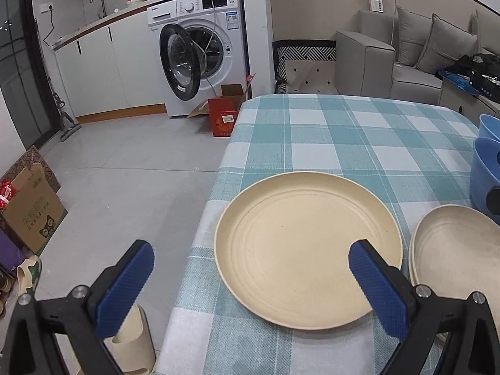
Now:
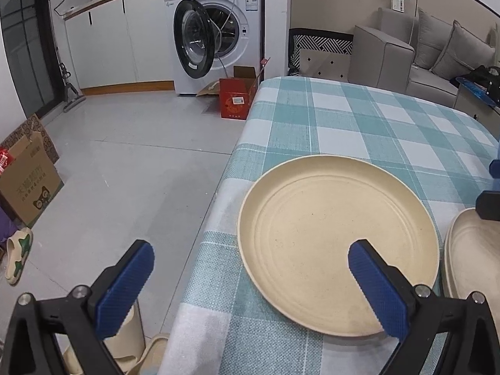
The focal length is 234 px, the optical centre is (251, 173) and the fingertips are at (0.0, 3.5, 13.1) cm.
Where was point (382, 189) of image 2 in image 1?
[349, 197]
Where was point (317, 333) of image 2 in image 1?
[287, 328]
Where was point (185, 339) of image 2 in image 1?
[177, 336]
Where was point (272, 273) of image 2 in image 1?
[246, 280]
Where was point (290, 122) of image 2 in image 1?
[266, 142]
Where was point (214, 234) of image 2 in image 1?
[199, 249]
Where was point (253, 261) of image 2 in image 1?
[229, 271]
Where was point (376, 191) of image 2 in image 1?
[343, 200]
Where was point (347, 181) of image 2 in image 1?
[314, 193]
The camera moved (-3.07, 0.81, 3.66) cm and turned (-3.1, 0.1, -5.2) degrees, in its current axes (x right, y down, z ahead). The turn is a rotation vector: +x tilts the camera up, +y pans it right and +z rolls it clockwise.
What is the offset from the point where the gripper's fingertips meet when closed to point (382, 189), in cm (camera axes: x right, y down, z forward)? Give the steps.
Match in image 1: (349, 197)
Lens distortion: too large to triangulate
Depth by eye ~ 23.5 cm
Right of the camera ~ 14.9 cm
Down from the camera ~ 1.8 cm
Offset = (right, down, depth) - fingertips = (14.9, 1.8, 23.5) - (0.0, 3.5, 13.1) = (14.9, -1.7, 10.4) cm
Between the fingers? no
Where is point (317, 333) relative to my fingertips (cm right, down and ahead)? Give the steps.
Match in image 1: (287, 328)
Lens distortion: too large to triangulate
Depth by eye ~ 14.0 cm
Right of the camera ~ 5.0 cm
Down from the camera ~ 12.0 cm
Offset = (right, down, depth) - fingertips = (5.0, 12.0, 14.0) - (0.0, 3.5, 13.1) = (5.0, 8.5, 0.9) cm
Between the fingers? no
